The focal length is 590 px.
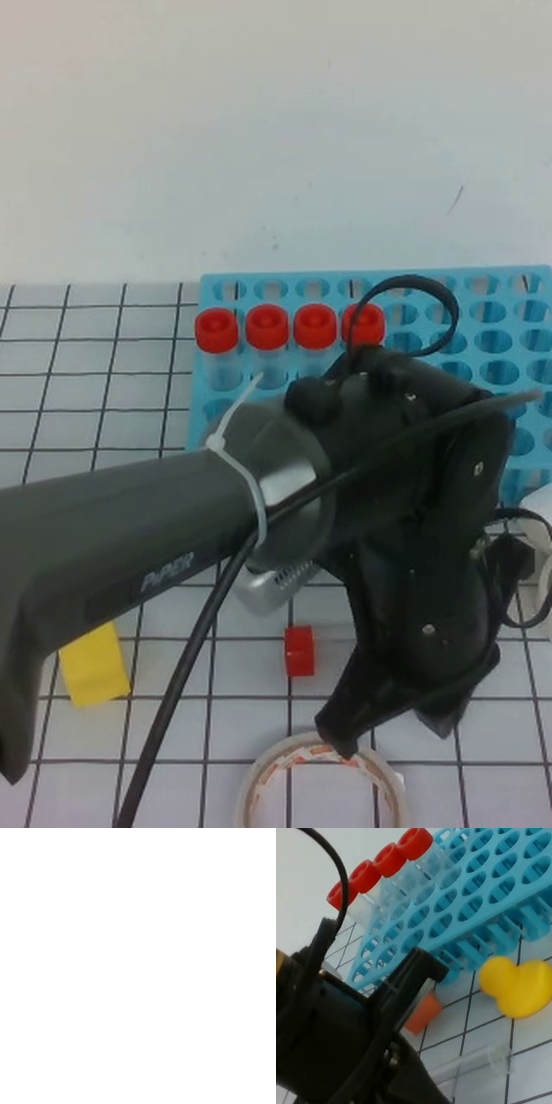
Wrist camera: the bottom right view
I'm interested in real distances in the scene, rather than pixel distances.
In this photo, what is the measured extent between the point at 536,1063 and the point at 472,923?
12.6 centimetres

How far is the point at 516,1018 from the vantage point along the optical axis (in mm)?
419

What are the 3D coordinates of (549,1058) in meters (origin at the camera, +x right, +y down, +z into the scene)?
(0.086, 0.059, 0.374)

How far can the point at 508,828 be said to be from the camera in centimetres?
51.5

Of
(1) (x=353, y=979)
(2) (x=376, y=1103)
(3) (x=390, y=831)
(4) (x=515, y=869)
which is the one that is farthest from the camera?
(3) (x=390, y=831)

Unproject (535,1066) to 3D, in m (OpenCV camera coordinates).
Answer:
(0.078, 0.065, 0.379)

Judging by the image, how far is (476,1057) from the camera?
0.42 meters

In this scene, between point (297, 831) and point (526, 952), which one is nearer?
point (526, 952)

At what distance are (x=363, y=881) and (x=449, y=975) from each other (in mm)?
126

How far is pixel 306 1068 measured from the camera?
29.8 cm

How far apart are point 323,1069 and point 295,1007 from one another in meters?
0.04

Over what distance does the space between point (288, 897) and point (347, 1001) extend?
1.734ft

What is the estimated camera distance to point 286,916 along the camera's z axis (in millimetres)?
843

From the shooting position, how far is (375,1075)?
0.31m

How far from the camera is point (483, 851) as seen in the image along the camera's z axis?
1.665 ft

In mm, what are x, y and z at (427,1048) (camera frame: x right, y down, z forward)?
(11, 67, 477)

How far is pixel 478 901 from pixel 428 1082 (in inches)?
7.67

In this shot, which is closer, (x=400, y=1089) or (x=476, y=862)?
(x=400, y=1089)

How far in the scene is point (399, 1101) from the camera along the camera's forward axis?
318 mm

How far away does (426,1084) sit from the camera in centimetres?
32.5

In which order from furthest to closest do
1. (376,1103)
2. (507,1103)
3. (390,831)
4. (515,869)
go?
1. (390,831)
2. (515,869)
3. (507,1103)
4. (376,1103)

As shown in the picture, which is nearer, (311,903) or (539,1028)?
(539,1028)

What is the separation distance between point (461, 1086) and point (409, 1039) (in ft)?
0.31
